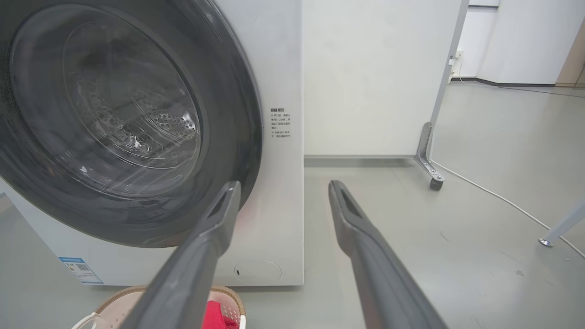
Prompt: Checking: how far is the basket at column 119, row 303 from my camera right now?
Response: Roughly 0.435 metres.

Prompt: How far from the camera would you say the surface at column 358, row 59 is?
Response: Roughly 0.848 metres.

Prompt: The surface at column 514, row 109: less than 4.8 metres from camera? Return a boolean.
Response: True

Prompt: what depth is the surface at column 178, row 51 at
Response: Roughly 0.298 metres.

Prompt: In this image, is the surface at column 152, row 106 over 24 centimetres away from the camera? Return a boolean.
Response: True

